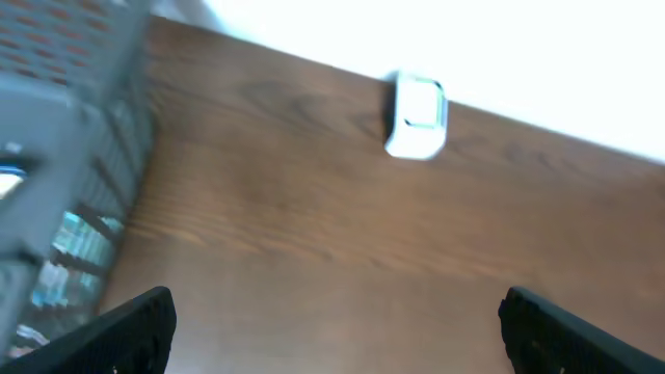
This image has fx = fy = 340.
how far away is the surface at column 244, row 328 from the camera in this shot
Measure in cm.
roughly 44.0 centimetres
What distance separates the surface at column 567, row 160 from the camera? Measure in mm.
roughly 750 millimetres
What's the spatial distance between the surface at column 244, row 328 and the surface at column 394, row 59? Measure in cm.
roughly 47.9 centimetres
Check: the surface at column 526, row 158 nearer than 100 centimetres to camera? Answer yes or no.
yes
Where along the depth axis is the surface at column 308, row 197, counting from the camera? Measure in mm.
roughly 526 millimetres
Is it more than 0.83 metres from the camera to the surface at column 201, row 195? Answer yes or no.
no
